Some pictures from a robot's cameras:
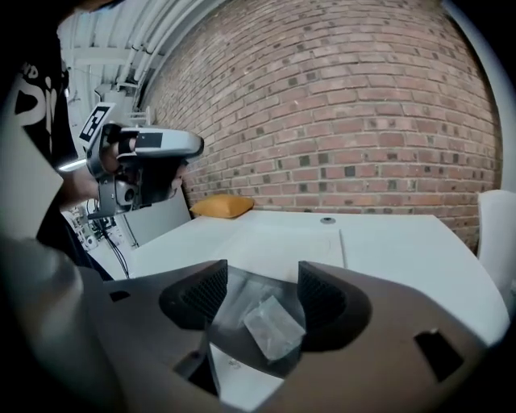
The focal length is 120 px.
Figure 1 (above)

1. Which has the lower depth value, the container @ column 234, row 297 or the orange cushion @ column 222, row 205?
The container
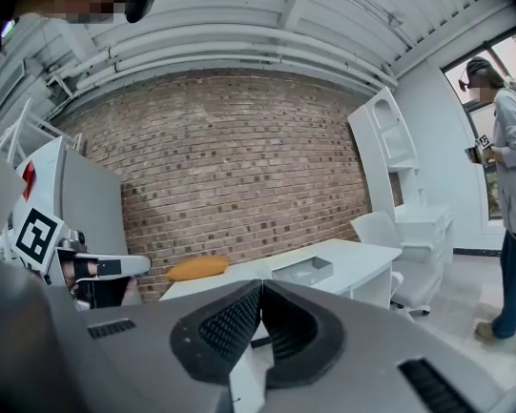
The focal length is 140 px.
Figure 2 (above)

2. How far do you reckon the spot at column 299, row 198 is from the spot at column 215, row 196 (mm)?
637 mm
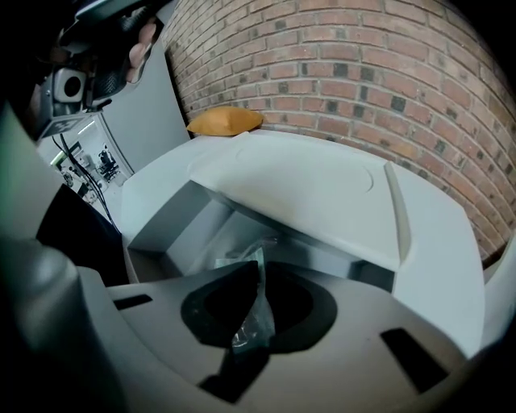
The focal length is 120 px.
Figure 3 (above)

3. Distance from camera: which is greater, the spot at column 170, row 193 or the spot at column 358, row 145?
The spot at column 358, row 145
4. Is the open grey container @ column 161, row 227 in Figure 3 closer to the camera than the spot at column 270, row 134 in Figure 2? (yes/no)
Yes
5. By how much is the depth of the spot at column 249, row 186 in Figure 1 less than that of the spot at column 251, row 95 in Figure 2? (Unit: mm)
461 mm
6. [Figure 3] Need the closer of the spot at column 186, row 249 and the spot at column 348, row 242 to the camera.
The spot at column 348, row 242
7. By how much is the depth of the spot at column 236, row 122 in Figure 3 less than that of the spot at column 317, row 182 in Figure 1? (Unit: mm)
87 mm
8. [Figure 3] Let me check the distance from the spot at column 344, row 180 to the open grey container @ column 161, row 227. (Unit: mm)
232 mm
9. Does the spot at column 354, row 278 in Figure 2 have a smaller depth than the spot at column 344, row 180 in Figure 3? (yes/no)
No
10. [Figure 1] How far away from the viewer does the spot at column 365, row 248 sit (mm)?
252 mm
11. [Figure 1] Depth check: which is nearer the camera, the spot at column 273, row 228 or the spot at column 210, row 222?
The spot at column 273, row 228
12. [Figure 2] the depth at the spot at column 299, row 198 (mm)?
1110 mm
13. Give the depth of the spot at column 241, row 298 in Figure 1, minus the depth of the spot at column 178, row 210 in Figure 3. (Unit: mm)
39 mm
